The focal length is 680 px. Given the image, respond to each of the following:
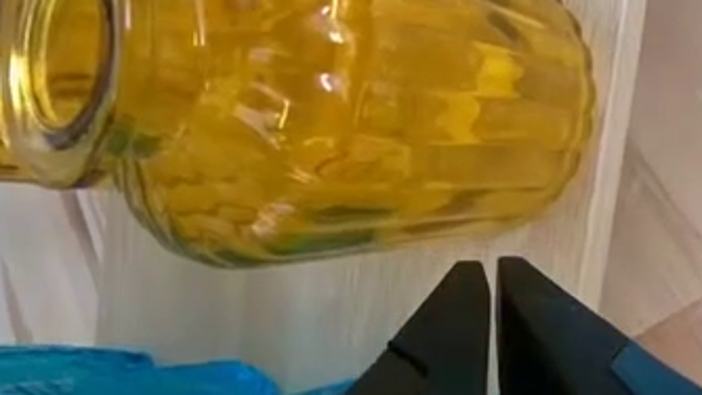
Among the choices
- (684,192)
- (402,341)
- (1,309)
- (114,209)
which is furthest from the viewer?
(1,309)

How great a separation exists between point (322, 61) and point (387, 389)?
0.039 metres

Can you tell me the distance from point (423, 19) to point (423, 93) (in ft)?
0.033

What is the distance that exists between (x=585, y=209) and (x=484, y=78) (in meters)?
0.051

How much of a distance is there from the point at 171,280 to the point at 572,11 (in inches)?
6.65

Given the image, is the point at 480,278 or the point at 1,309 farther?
the point at 1,309

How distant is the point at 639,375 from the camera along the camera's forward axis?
65 mm

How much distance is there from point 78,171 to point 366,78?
0.123 ft

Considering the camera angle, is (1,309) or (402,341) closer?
(402,341)

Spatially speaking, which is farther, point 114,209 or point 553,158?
point 114,209

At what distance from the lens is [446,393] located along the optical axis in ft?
0.208

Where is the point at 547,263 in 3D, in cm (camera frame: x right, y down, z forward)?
(4.4, 1.5, 14.8)

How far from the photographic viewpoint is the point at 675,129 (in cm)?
16.8

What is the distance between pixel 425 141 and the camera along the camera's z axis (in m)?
0.097

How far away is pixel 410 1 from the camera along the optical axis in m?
0.091

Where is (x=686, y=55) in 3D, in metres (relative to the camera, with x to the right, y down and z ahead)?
(0.086, -0.036, 0.166)

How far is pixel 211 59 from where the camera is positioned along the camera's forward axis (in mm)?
84

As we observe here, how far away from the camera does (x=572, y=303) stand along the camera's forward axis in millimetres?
84

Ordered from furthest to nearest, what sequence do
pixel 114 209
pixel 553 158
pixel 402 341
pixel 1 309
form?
1. pixel 1 309
2. pixel 114 209
3. pixel 553 158
4. pixel 402 341

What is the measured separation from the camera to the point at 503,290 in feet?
0.292

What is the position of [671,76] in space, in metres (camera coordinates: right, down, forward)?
(0.084, -0.031, 0.168)

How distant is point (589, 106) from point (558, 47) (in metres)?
0.019

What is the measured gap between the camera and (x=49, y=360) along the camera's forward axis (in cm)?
22.3
